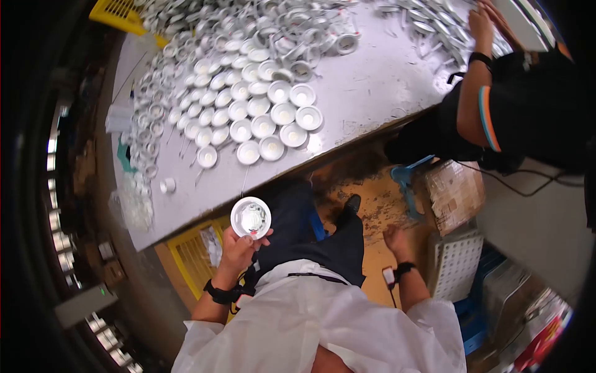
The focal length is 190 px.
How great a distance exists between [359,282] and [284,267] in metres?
0.25

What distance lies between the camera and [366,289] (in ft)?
4.53

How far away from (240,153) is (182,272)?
1300 mm

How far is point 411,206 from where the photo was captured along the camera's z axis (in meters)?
1.02

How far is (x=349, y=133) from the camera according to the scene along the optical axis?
50.3 cm

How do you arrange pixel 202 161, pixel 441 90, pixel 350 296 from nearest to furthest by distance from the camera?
pixel 350 296
pixel 441 90
pixel 202 161

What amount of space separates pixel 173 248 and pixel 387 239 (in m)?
1.52

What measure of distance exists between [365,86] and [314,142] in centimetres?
22.8

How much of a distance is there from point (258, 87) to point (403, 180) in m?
0.89

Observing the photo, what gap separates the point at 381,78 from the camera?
471 millimetres

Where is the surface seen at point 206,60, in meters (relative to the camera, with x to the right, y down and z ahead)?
(-0.408, -0.499, 0.557)

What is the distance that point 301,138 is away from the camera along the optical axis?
512mm

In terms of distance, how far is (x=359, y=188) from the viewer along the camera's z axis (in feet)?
4.11

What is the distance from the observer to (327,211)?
4.302 feet

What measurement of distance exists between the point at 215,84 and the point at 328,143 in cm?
46.0

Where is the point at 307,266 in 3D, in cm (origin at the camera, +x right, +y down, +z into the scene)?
(-0.3, 19.0, 42.6)

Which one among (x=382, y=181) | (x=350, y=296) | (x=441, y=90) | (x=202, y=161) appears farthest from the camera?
(x=382, y=181)

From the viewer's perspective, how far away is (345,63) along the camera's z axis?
1.595ft

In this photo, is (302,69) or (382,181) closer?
(302,69)

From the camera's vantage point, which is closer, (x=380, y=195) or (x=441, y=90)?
(x=441, y=90)

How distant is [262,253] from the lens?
0.50 meters

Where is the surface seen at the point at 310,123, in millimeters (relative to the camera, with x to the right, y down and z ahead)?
(4, -169, 501)

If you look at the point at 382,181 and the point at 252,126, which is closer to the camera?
the point at 252,126
